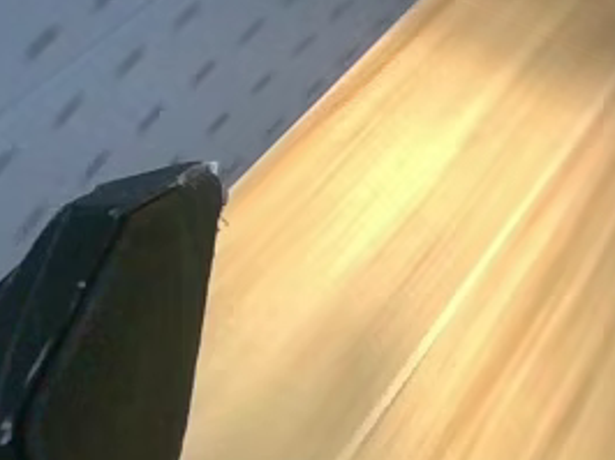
Of the point at <232, 112> and the point at <491, 17>, the one nearer the lens is the point at <232, 112>.
From the point at <516, 234> to the point at <313, 292> it is 2.8 inches.
The point at <588, 412> appears at a camera distance of 10.6 inches.
The 3D distance between the point at <264, 419> and the point at <232, 112> comes to 4.1 inches.
The z-distance from the camera to the point at <498, 377> is 11.0 inches.
